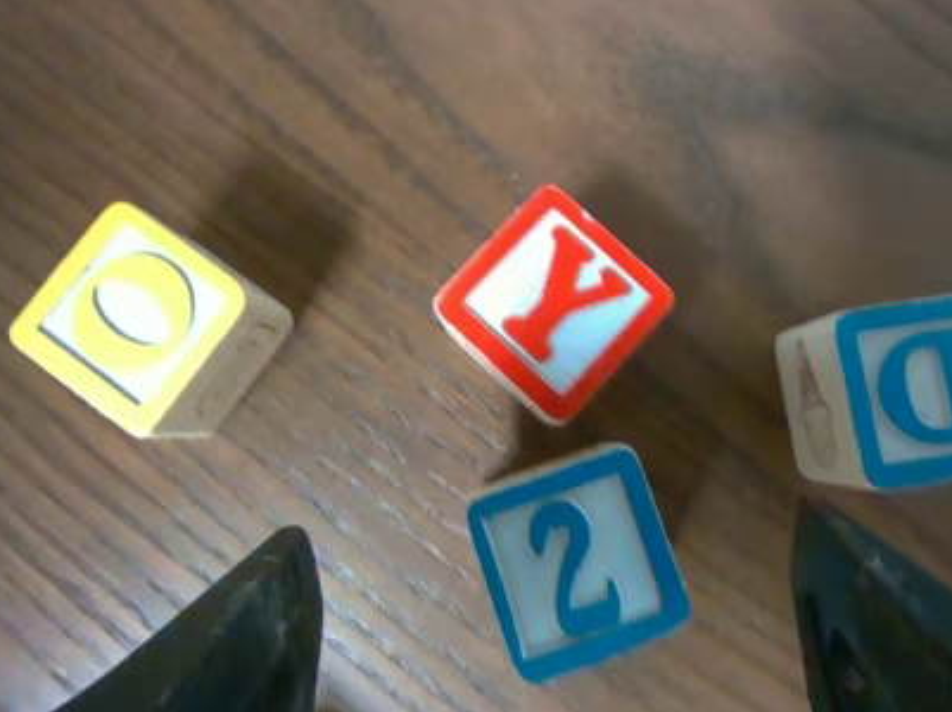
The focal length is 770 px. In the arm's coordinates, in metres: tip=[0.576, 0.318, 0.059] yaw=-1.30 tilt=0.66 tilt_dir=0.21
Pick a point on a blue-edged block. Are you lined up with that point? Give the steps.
Blue-edged block: at (570, 535)
Spot straight below the gripper: (525, 564)
Gap right in the image ~ 0.007 m
Gap up in the image ~ 0.004 m
Image right, in the arm's axes = (cos(yaw), sin(yaw)) = (cos(-1.30), sin(-1.30)) = (0.267, -0.964)
Image up, in the arm's axes = (-sin(yaw), cos(yaw)) = (0.964, 0.267)
Move = gap right * image right + gap up * image up = 0.007 * (0.267, -0.964) + 0.004 * (0.964, 0.267) = (0.006, -0.006) m
New position = tip + move = (0.576, 0.318) + (0.006, -0.006) = (0.582, 0.312) m
Length of the move = sqrt(0.006**2 + (-0.006)**2) = 0.008 m
Lined up (within 0.02 m)? 0.008 < 0.02, so yes
